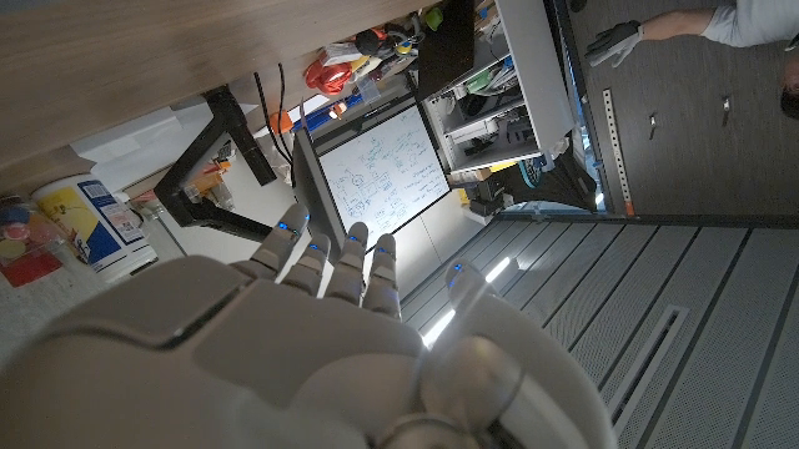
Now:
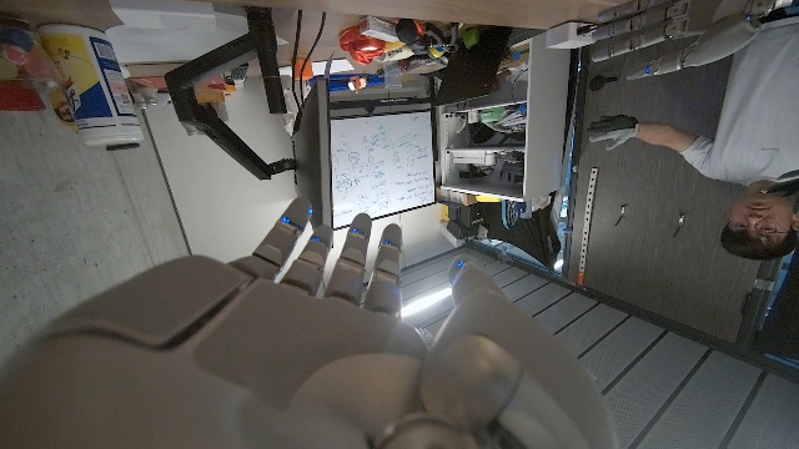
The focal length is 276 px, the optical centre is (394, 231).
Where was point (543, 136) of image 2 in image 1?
[539, 81]
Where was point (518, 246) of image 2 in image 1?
[550, 200]
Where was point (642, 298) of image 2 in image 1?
[708, 204]
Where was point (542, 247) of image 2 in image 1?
[576, 192]
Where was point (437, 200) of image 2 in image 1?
[451, 186]
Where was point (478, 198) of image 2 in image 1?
[492, 169]
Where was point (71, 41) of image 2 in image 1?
[63, 195]
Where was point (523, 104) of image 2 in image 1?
[507, 57]
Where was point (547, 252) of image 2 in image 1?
[583, 195]
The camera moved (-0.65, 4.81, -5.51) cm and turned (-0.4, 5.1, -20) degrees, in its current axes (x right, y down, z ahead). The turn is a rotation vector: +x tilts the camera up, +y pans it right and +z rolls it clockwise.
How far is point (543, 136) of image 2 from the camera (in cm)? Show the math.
Match in image 1: (539, 81)
Lens distortion: small, but non-square pixels can throw off triangulation
Depth ~ 198.3 cm
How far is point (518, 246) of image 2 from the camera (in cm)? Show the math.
Match in image 1: (550, 200)
Lens distortion: small
Without the rotation = (550, 200) rotated by (0.4, -5.1, 20) degrees = (521, 248)
Parallax in x = 521 - 518 = 3 px, too small to triangulate
Depth ~ 261.1 cm
